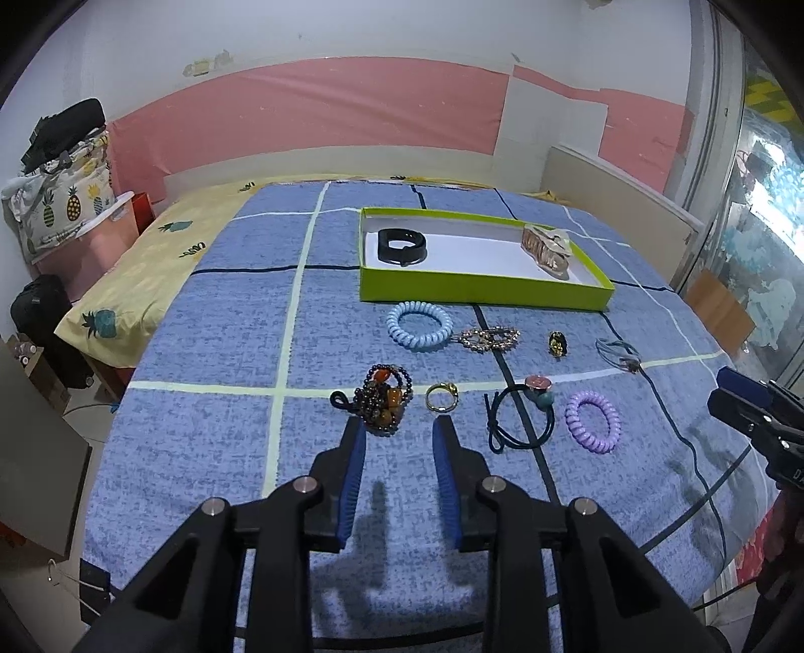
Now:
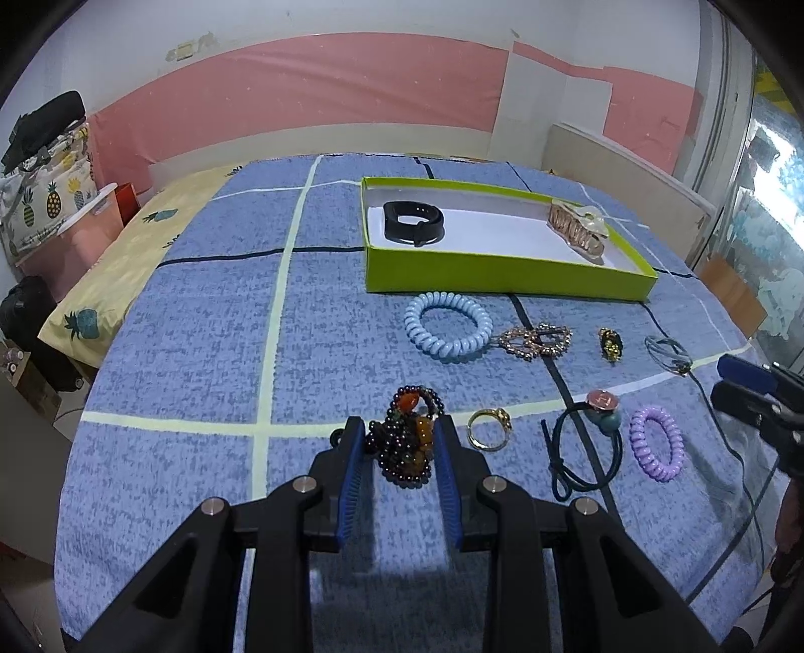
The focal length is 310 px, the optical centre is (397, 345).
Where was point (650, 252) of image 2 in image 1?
[624, 268]
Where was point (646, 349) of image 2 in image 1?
[596, 349]
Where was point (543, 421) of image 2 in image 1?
[486, 394]
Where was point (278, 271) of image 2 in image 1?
[293, 283]
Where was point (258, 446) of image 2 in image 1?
[276, 402]
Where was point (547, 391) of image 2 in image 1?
[493, 375]
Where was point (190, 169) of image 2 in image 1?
[204, 183]
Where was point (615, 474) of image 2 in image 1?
[547, 439]
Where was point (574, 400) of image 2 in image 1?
[515, 382]
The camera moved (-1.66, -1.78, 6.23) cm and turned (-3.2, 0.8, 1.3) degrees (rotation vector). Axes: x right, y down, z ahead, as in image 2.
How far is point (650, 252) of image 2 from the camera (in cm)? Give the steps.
In image 1: (624, 268)
Lens distortion: too large to triangulate
Estimated depth ≈ 34.2 cm
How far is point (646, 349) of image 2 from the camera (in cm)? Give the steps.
In image 1: (596, 349)
Lens distortion: too large to triangulate
Estimated depth ≈ 19.1 cm
